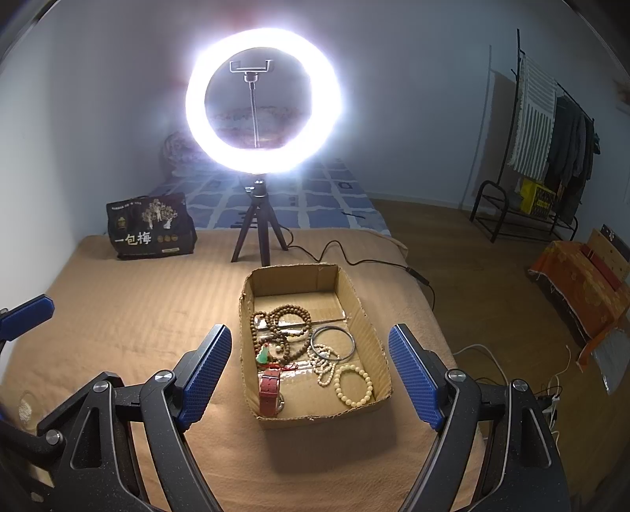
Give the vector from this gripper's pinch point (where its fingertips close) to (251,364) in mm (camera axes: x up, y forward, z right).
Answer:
(-102, 168, -80)

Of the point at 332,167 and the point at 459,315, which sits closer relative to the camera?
the point at 459,315

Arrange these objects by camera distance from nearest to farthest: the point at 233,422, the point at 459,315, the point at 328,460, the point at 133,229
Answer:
the point at 328,460, the point at 233,422, the point at 133,229, the point at 459,315

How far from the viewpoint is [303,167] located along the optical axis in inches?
48.14

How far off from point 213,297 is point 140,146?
917 millimetres

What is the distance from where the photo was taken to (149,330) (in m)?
0.35

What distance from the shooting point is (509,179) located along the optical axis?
1492mm

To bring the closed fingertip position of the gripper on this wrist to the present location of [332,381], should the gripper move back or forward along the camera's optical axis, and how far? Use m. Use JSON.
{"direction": "forward", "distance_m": 0.181}

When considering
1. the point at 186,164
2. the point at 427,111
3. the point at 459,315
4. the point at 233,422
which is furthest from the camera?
the point at 427,111

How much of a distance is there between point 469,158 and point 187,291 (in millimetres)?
2107

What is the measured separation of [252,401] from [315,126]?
0.39 metres

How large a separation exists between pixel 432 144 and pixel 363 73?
73.5 cm

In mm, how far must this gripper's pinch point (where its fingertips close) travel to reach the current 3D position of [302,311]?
278

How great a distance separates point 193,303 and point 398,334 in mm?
414

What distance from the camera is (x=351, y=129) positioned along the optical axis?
58.43 inches

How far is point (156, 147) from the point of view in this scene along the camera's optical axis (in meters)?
0.95

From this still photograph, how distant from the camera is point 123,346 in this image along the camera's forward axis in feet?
1.04

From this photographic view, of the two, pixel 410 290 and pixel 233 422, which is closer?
pixel 233 422

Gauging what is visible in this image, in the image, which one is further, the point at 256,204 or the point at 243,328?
the point at 256,204

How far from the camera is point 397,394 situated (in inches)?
11.75

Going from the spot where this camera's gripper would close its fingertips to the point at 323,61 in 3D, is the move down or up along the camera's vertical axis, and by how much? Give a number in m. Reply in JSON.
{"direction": "up", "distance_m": 0.330}

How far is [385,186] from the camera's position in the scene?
5.702ft

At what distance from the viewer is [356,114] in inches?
55.81

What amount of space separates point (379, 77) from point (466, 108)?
729 mm

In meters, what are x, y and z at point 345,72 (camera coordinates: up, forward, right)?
(1.253, 1.237, 0.234)

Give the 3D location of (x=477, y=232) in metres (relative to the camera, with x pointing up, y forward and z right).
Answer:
(0.217, 1.474, 1.231)

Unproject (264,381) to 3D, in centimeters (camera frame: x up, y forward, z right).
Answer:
(-13.7, 25.0, -5.3)
